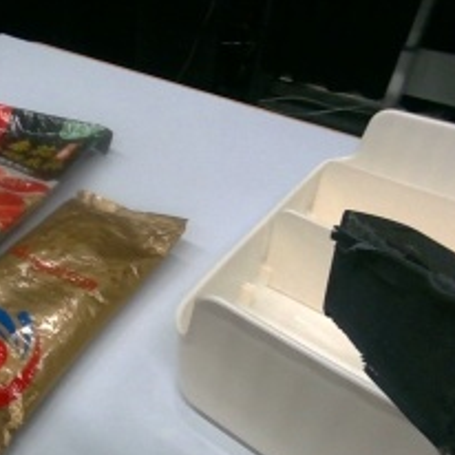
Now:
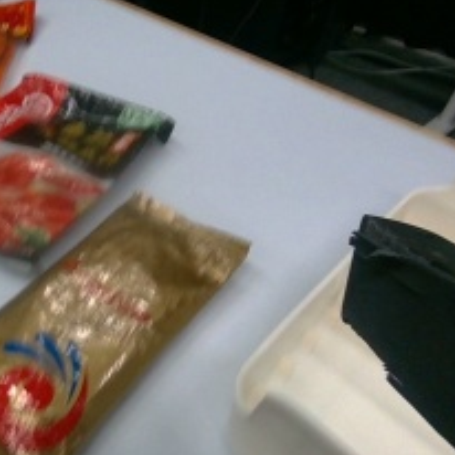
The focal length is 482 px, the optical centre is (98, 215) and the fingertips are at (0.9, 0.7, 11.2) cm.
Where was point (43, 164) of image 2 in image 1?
out of view
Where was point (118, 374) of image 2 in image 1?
[70, 335]
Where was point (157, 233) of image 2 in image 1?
[101, 219]
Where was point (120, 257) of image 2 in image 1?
[66, 240]
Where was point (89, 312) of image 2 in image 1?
[38, 286]
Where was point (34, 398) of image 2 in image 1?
out of view
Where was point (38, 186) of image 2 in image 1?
out of view
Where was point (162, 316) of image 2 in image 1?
[108, 285]
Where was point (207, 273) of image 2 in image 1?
[149, 248]
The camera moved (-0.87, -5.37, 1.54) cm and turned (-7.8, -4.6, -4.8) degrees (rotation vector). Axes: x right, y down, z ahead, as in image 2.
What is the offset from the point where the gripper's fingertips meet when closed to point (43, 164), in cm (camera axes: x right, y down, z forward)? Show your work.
Match in image 1: out of view, so can't triangulate
Depth by eye: about 36.0 cm
Right of the camera = (x - centre x) * depth / focal length = (43 - 98) * 36.0 / 482 = -4.1 cm
Down from the camera = (y - centre y) * depth / focal length = (164 - 215) * 36.0 / 482 = -3.8 cm
Offset = (right, down, depth) - fingertips = (-4.1, -3.8, 36.0) - (0.9, 0.7, 11.2) = (-5.0, -4.5, 24.8) cm
Between the fingers? no
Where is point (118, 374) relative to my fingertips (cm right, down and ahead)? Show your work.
Match in image 1: (70, 335)
Lens distortion: small
Corrected for the turn = (70, 335) rotated by (7.8, 4.6, 4.8) degrees = (102, 266)
Parallax in y = 266 - 374 = -108 px
Pixels from centre = 266 - 215 = 51 px
Depth = (focal length * move down - pixels from centre * move ahead) / parallax = (482 * (-5.37) - 51 * 1.54) / (-108) = (-2588.34 - 78.54) / (-108) = -2666.88 / (-108) = 24.7 cm
Right of the camera = (x - centre x) * depth / focal length = (118 - 98) * 24.7 / 482 = 1.0 cm
Down from the camera = (y - centre y) * depth / focal length = (374 - 215) * 24.7 / 482 = 8.1 cm
Offset = (right, down, depth) - fingertips = (1.0, 8.1, 24.7) - (0.9, 0.7, 11.2) = (0.1, 7.4, 13.5) cm
Between the fingers? no
